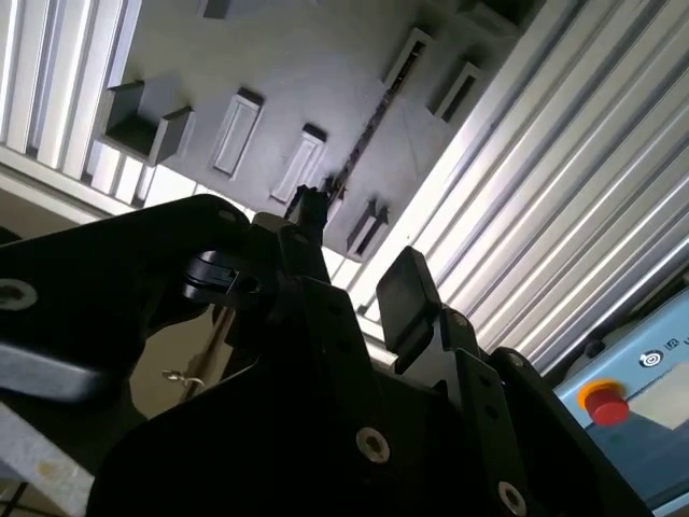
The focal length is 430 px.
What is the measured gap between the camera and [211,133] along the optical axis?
287mm

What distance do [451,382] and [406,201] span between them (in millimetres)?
229

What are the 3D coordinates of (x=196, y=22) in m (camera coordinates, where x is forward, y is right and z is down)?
(0.256, -0.089, -0.143)

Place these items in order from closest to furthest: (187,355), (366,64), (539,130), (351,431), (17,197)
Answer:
(351,431), (366,64), (539,130), (17,197), (187,355)

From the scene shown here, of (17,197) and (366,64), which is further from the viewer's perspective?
(17,197)

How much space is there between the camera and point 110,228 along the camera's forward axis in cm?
8.3

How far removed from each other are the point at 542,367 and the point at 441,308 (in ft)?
1.035

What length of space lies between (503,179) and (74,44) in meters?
0.300

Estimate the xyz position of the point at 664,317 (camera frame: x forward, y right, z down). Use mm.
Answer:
(306, 234, 43)

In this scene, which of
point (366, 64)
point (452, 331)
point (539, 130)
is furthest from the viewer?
point (539, 130)

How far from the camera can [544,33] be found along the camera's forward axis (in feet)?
0.843

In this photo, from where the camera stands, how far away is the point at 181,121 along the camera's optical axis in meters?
0.272

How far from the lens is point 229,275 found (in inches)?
3.85

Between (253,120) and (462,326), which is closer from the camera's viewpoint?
(462,326)

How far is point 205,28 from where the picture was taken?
0.257 m

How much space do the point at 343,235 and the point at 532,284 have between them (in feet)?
0.521

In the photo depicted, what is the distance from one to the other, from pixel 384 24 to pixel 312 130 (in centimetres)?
7.8

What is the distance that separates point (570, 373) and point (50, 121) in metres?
0.445

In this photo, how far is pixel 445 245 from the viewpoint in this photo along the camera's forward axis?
329mm

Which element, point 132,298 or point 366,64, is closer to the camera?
point 132,298

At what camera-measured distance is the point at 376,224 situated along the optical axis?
29.9 cm

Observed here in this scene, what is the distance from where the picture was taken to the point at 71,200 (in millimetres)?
327

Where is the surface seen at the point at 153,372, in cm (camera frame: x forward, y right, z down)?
(52.5, -23.5, 14.2)
